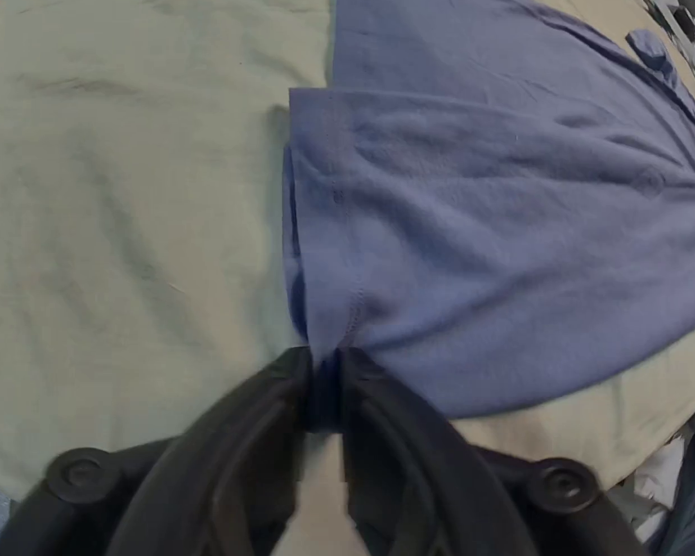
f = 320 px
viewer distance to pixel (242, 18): 0.15 meters
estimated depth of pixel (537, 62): 0.18 meters
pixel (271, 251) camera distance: 0.12 meters
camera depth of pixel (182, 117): 0.13 meters
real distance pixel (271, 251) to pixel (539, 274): 0.13 meters
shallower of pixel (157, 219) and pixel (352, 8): Pixel (157, 219)
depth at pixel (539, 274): 0.14 meters
